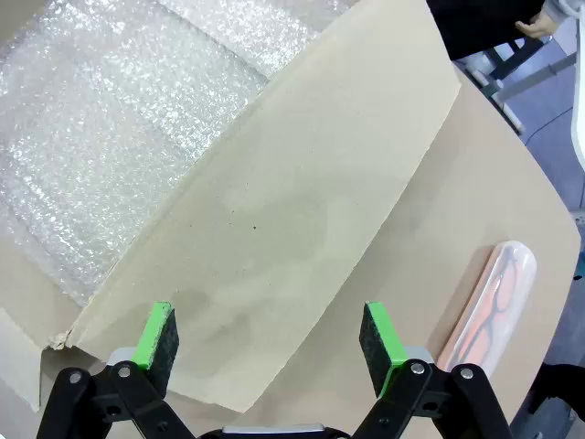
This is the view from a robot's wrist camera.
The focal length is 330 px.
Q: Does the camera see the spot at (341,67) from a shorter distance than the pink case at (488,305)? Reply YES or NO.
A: YES
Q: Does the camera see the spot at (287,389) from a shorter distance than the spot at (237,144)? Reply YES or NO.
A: NO
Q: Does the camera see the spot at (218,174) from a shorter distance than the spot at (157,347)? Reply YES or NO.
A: NO
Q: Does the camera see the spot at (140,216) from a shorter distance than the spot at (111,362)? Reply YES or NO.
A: NO
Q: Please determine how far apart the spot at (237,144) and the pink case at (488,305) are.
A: Looks like 29.2 cm.
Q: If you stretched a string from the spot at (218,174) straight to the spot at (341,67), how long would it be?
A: Just about 9.7 cm.
